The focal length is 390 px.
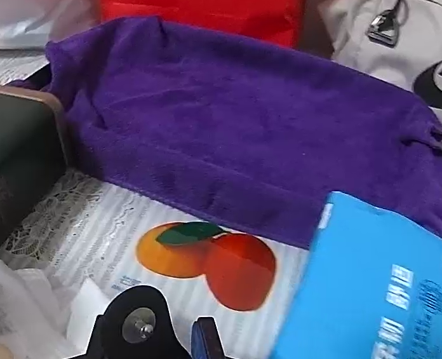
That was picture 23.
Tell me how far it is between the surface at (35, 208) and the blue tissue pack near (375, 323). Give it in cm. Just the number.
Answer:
21.6
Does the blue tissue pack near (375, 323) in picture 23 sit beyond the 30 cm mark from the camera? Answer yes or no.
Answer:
no
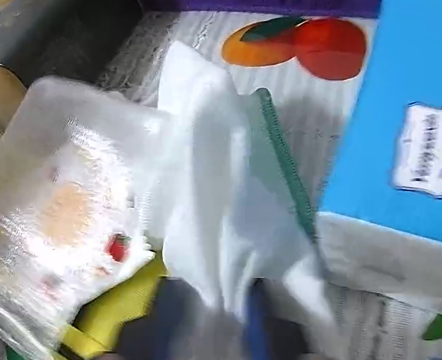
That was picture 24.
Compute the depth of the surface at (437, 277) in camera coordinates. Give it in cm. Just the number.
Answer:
9.2
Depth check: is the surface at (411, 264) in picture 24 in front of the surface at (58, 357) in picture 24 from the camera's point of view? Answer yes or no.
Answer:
yes
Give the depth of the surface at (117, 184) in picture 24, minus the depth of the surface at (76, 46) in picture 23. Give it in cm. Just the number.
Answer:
-21.5
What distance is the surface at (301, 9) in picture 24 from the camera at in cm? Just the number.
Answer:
21.5
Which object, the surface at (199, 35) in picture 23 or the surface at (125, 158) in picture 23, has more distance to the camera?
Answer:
surface at (199, 35) in picture 23
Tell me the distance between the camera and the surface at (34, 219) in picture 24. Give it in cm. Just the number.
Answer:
14.0
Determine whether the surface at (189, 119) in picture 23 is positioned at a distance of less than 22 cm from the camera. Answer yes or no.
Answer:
no
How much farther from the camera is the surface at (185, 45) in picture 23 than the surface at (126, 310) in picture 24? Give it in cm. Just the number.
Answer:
28.0
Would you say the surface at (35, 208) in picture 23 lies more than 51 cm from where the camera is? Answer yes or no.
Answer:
no
